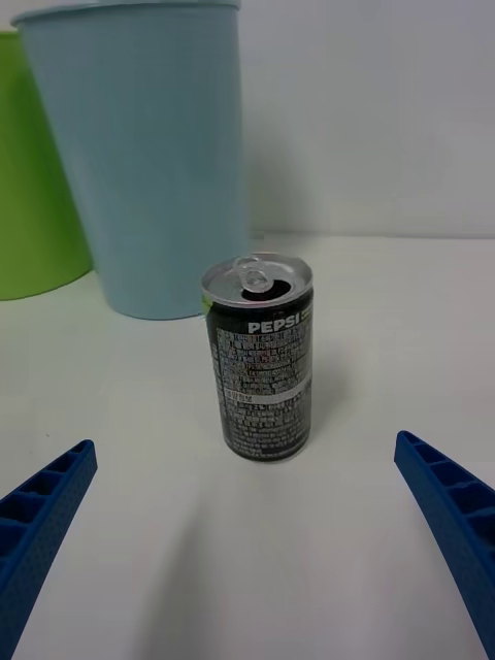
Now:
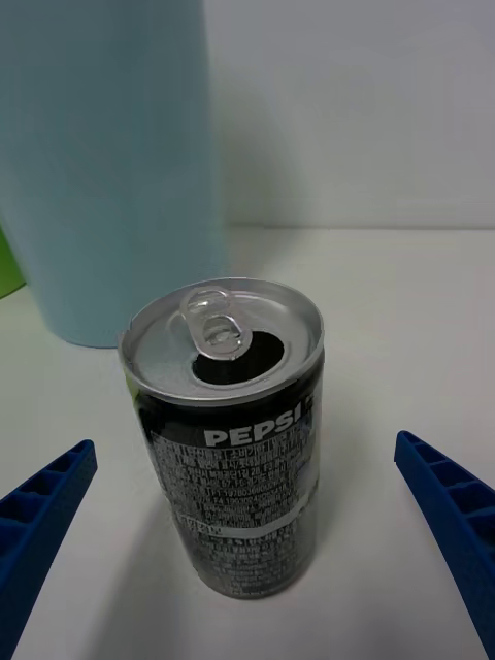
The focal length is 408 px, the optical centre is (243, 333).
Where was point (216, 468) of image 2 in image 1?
[252, 348]
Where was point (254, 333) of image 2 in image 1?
[274, 280]
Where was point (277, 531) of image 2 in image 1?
[285, 402]
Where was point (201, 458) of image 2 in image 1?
[245, 342]
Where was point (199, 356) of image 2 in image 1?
[244, 290]
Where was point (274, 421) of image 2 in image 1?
[284, 320]
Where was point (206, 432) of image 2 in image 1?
[249, 324]
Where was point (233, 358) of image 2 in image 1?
[263, 291]
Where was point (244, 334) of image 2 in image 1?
[269, 280]
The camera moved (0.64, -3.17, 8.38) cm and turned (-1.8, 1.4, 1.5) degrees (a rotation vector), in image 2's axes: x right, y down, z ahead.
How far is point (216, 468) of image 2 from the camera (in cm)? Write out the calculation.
In image 1: (252, 348)
Lens distortion: small
With the camera's turn undone = (252, 348) rotated by (1.8, -1.4, -1.5) degrees = (242, 335)
Parallax in y = 335 − 468 = -133 px
Pixels from centre = 335 − 333 = 2 px
Depth = (focal length × move down − pixels from centre × move ahead) ÷ parallax = (408 × (-3.17) − 2 × 8.38) ÷ (-133) = (-1293.36 − 16.76) ÷ (-133) = -1310.12 ÷ (-133) = 9.9 cm
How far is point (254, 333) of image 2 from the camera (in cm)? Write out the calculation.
In image 1: (274, 280)
Lens distortion: small
With the camera's turn undone = (274, 280) rotated by (1.8, -1.4, -1.5) degrees = (263, 266)
Parallax in y = 266 − 333 = -67 px
Pixels from centre = 266 − 333 = -67 px
Depth = (focal length × move down − pixels from centre × move ahead) ÷ parallax = (408 × (-3.17) − (-67) × 8.38) ÷ (-67) = (-1293.36 − (-561.46)) ÷ (-67) = -731.9 ÷ (-67) = 10.9 cm
